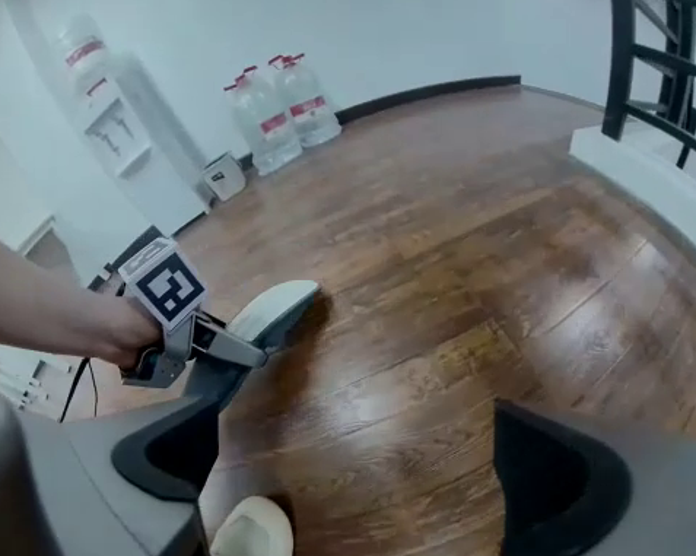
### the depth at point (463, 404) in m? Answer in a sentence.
The depth is 0.199 metres.

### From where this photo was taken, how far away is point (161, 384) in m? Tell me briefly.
About 0.201 metres from the camera.

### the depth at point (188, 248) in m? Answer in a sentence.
It's 0.884 metres away.

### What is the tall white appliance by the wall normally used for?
It is used for dispensing drinking water.

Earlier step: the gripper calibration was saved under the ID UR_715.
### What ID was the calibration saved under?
UR_715

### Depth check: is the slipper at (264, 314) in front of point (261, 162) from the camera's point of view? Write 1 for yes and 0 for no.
1

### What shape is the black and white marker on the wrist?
Square

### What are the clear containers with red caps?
Large water bottles

